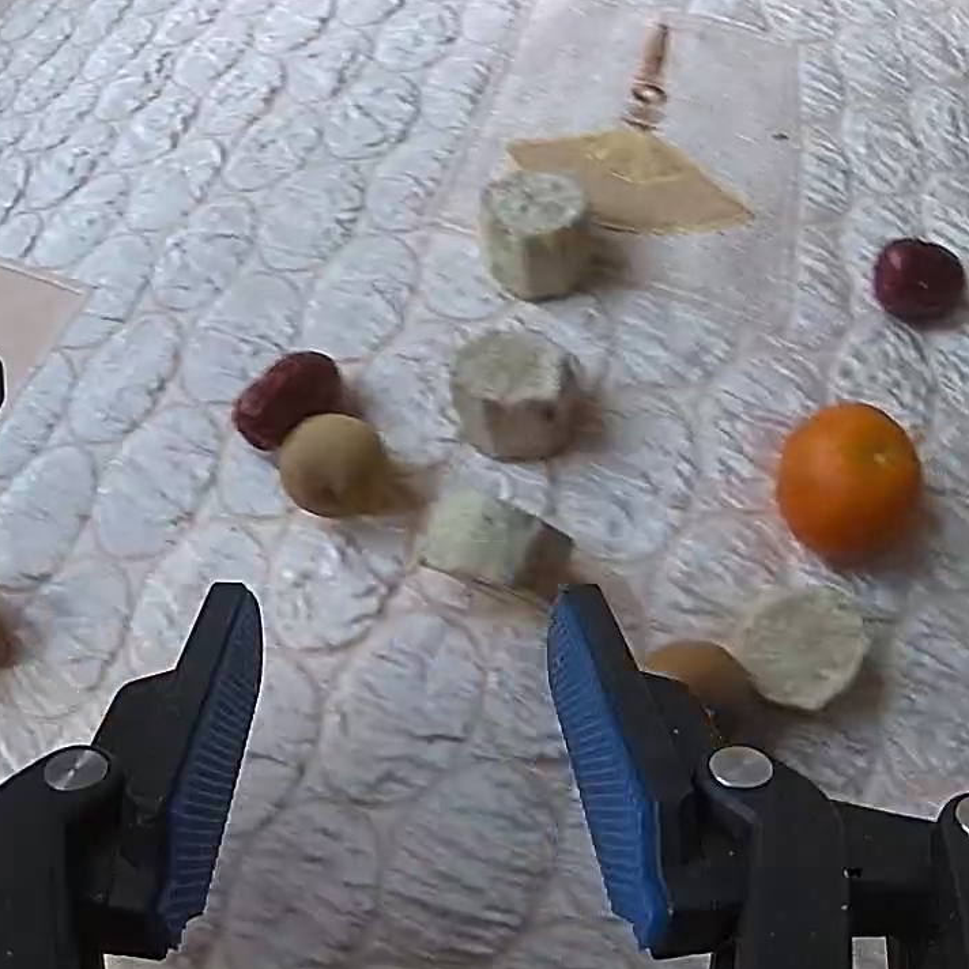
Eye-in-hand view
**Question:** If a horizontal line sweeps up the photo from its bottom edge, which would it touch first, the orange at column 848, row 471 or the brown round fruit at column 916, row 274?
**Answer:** The orange

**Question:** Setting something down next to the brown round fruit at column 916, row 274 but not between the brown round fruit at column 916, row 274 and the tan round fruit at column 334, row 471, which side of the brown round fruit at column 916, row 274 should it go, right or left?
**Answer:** Right

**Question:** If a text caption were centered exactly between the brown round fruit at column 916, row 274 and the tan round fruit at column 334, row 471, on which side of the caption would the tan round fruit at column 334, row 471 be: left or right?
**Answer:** Left

